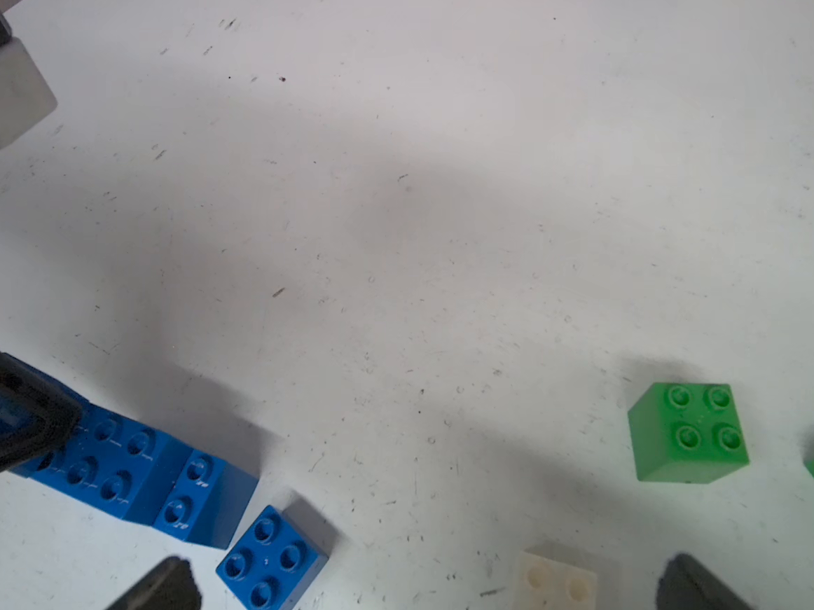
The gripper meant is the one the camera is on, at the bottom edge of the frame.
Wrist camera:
| side shift to align with the blue brick at [274, 562] | 65 mm left |
| the green brick at [690, 445] depth along approach from the fingertips | 87 mm |
| the blue brick at [274, 562] forward offset from fingertips along the gripper's axis | 70 mm |
| the green brick at [690, 445] lateral position vs fingertips | 105 mm right |
